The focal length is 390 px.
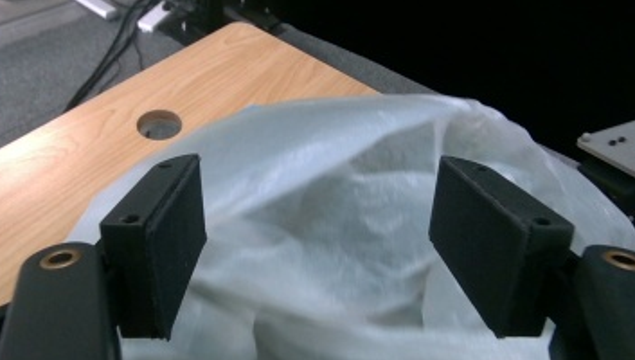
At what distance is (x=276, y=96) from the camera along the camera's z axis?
1.655ft

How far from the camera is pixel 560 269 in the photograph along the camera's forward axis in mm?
79

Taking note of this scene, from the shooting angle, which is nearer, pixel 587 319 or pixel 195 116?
pixel 587 319

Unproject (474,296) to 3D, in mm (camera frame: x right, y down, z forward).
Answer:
(37, 28, 94)

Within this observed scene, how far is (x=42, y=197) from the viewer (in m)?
0.343

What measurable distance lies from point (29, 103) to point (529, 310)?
149.3 centimetres

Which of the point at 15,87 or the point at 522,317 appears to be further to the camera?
the point at 15,87

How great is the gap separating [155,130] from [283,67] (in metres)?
0.206

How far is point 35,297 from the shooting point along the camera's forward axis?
0.059m

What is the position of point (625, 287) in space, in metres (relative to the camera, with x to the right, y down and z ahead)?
(0.051, 0.018, 0.067)

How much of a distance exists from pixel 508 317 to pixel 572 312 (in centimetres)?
1.3

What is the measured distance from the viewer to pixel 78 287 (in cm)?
6.2

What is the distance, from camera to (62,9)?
1.515 meters

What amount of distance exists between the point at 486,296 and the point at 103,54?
1.636 metres

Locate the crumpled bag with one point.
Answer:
(321, 276)

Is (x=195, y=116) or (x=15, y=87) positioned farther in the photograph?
(x=15, y=87)

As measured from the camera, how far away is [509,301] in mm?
82

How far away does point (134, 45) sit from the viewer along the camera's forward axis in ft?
4.841
